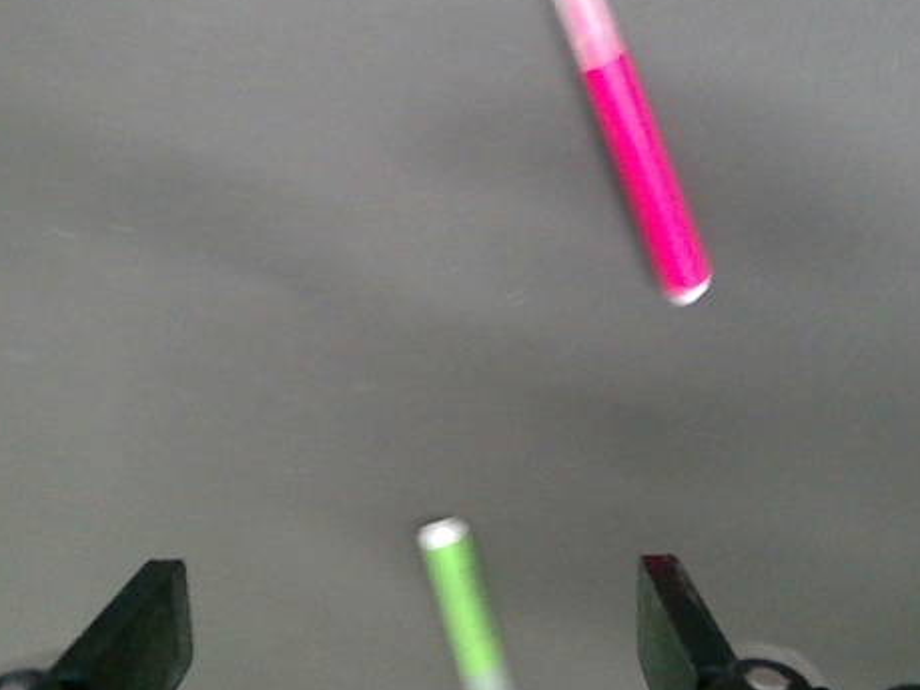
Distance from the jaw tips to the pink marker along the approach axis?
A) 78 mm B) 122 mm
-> B) 122 mm
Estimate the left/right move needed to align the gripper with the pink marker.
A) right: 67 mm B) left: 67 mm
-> A) right: 67 mm
